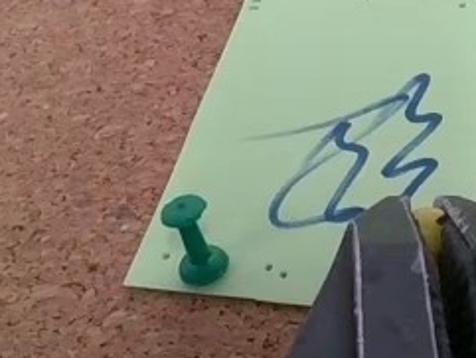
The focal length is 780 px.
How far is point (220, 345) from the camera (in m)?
0.118
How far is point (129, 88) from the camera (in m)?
0.159
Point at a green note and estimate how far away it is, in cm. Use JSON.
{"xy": [344, 127], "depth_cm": 14.2}
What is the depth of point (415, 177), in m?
0.131
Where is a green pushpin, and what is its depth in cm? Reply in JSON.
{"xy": [200, 248], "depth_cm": 12.0}
